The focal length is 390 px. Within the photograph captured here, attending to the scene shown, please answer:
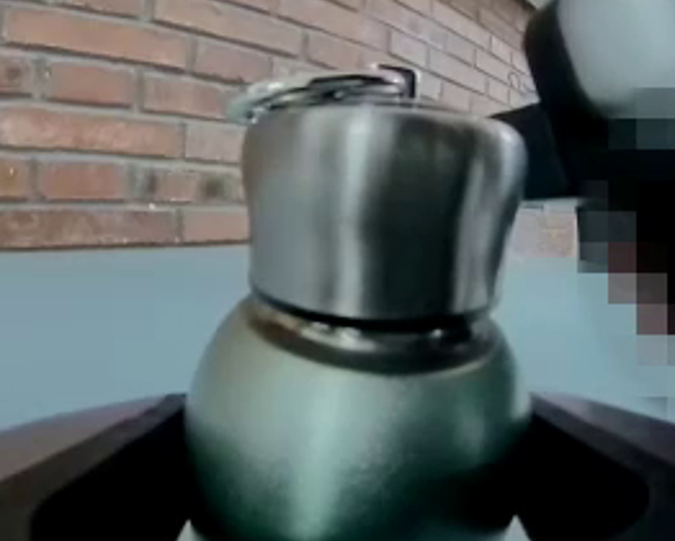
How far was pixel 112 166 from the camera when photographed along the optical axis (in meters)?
0.430

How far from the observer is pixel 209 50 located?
0.458 m

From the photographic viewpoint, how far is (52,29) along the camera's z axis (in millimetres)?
340

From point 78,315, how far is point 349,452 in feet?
0.984

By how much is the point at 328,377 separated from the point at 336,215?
0.034 metres

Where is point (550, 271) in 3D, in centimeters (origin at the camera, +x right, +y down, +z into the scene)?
(35.7, 0.9, 61.3)

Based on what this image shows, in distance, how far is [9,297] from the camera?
0.948 feet

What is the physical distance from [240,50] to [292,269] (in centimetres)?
51.8

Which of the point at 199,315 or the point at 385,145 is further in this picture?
the point at 199,315

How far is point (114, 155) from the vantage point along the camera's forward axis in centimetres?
42.9

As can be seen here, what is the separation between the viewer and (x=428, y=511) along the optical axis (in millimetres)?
77

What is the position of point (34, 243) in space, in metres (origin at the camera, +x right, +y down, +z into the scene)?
(-0.354, -0.022, 0.399)

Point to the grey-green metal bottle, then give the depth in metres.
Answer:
[351,423], 0.078 metres

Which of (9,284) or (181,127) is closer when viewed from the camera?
(9,284)

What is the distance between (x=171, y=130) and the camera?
46.1 cm

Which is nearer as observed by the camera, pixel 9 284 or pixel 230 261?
pixel 9 284

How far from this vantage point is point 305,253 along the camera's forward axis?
0.258 feet

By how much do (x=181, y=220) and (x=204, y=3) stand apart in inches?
11.50
